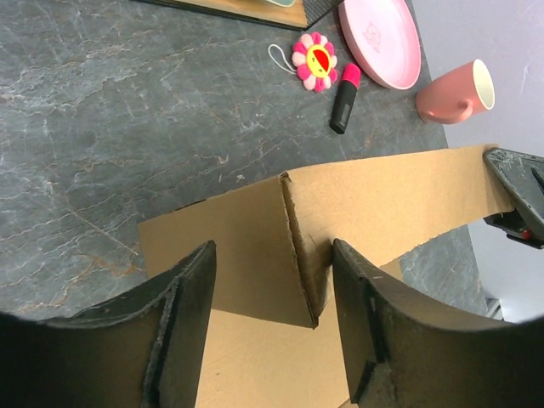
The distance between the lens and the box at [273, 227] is 6 inches.
